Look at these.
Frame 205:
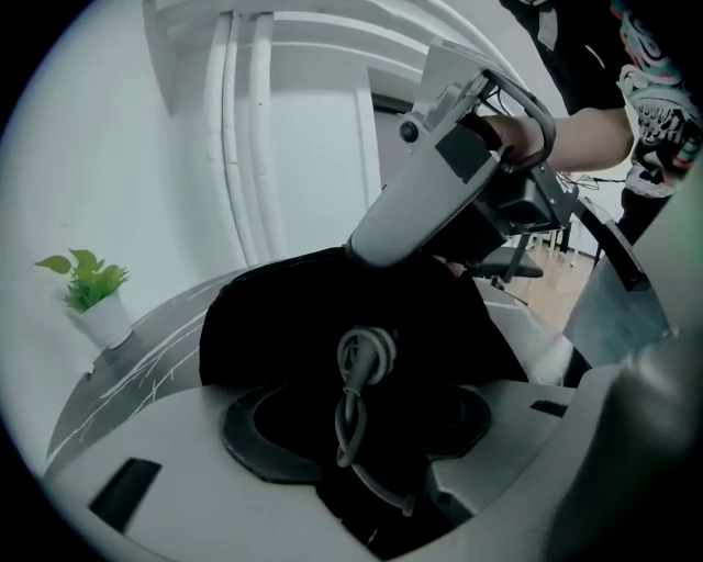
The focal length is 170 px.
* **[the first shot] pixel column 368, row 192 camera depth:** 92.7 cm.
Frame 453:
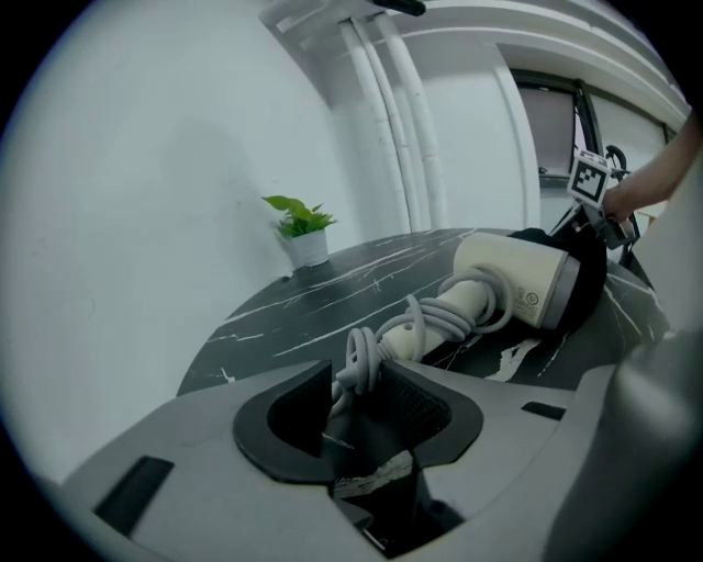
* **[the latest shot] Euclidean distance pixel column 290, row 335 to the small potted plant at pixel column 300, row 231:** 32.5 cm.
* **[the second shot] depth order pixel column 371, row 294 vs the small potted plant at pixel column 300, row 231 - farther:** The small potted plant at pixel column 300, row 231.
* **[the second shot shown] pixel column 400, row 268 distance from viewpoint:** 31.7 cm.
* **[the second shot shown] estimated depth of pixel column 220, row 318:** 29.0 cm.
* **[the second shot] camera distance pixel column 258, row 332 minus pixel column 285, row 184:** -26.2 cm.
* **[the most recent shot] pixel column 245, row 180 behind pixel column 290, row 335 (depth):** 15.5 cm.
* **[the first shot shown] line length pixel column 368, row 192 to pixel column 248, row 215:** 67.2 cm.
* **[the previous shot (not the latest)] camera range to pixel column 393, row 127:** 110.4 cm.
